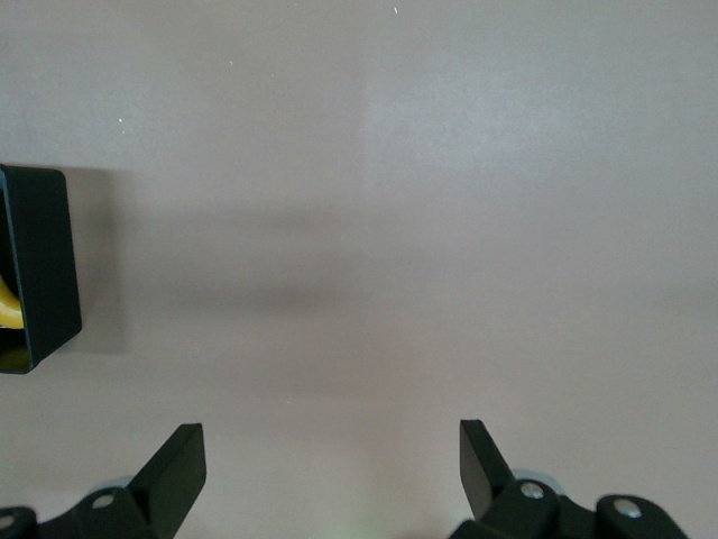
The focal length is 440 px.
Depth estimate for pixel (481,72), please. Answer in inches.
Close to 19.4 in.
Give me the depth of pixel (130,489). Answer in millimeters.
Maybe 115 mm.
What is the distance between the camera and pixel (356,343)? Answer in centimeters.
Its depth is about 58.4 cm.
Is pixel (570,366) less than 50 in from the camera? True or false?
true
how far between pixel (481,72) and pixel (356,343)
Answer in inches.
The distance is about 14.4 in.
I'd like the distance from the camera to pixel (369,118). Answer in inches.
Roughly 20.1 in.
